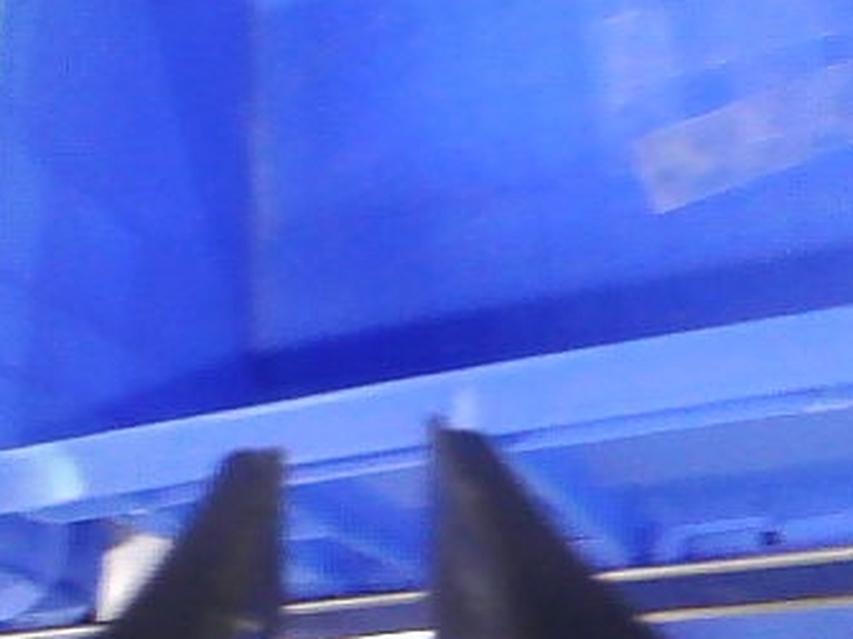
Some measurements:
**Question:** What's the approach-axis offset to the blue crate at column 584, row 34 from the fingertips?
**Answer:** 37.7 cm

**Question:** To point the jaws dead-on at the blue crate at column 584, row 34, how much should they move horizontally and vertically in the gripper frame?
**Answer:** Right: 9.2 cm, then down: 4.3 cm

